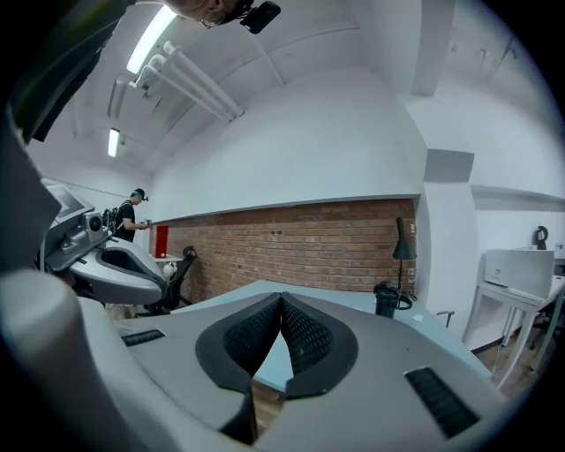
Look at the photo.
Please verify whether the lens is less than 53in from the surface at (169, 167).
No.
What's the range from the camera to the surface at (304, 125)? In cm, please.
Approximately 105cm.
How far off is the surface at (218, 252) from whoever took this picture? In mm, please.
Approximately 1506mm.
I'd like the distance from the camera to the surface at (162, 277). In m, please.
Approximately 1.32m.
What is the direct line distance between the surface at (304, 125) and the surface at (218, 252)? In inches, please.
Approximately 64in.
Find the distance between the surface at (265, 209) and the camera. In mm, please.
Approximately 1277mm.
